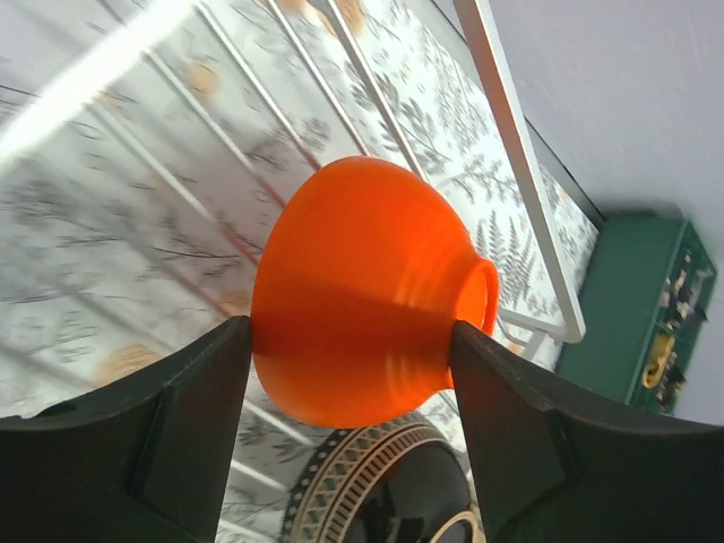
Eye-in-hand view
> In this image, is the held bowl @ x=390, y=498 over 30 centimetres away from the camera?
no
> Between the spot at pixel x=593, y=334 and the spot at pixel x=500, y=220, which is nearer the lens?
The spot at pixel x=500, y=220.
> What's the range from the camera to the spot at pixel x=481, y=343 in cm?
11.7 centimetres, roughly.
> closer one? the spot at pixel x=649, y=256 / the spot at pixel x=293, y=453
The spot at pixel x=293, y=453, by the look of it.
